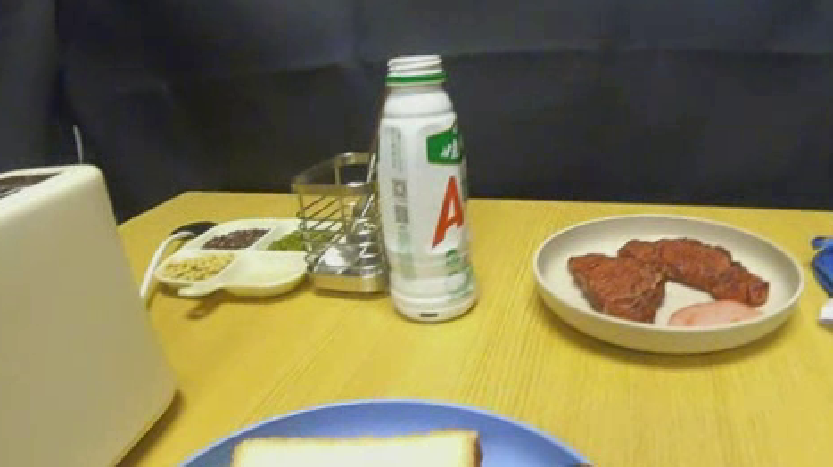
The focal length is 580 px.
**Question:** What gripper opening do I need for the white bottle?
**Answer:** A grasp on the white bottle requires a jaw opening of about 5.9 centimeters.

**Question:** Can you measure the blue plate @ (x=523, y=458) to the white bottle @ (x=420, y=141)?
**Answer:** Taking depth into account, the blue plate @ (x=523, y=458) and the white bottle @ (x=420, y=141) are 23.2 centimeters apart.

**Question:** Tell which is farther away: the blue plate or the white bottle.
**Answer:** Between the blue plate and the white bottle, the object deeper in the scene is the white bottle.

